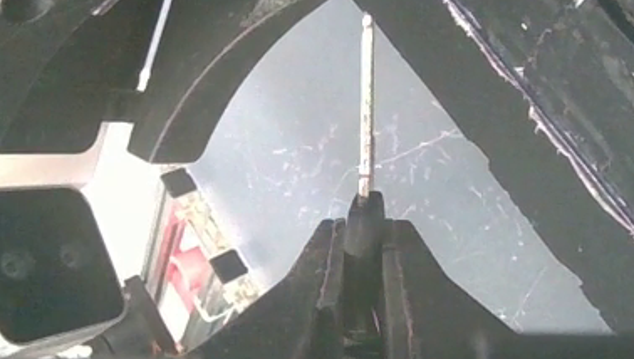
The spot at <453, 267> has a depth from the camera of 461mm.
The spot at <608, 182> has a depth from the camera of 339mm.
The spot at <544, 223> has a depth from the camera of 379mm.
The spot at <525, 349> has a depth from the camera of 34mm.
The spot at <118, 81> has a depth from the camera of 194mm.
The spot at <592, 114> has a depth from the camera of 333mm.
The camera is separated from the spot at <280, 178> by 621mm.
